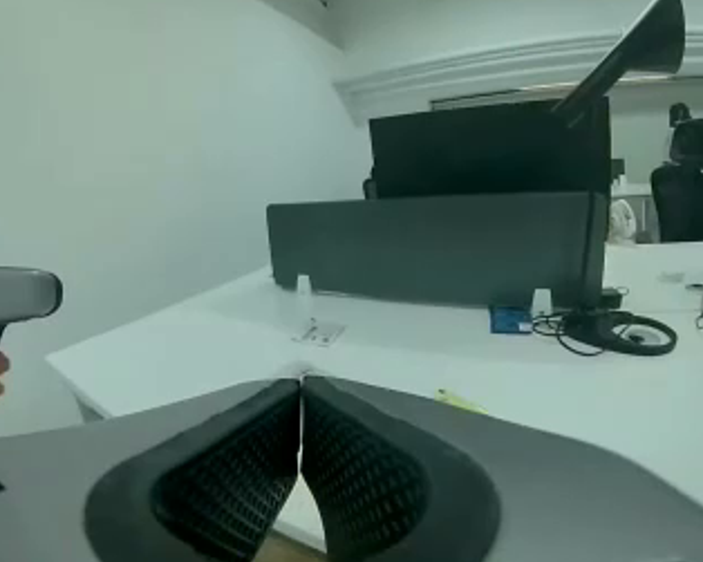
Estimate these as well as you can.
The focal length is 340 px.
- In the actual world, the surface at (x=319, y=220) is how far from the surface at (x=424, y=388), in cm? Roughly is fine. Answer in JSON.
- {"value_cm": 49}
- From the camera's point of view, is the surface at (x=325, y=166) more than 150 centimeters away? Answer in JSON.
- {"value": true}
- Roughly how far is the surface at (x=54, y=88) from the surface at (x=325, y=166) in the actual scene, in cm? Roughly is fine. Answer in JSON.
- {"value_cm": 237}
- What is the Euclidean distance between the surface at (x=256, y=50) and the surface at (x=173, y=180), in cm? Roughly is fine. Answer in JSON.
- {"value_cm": 130}
